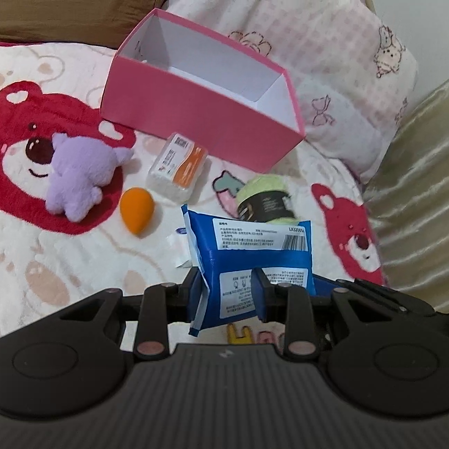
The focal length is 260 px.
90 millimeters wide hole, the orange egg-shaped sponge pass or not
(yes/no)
Yes.
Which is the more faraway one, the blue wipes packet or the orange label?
The orange label.
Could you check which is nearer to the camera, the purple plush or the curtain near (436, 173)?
The purple plush.
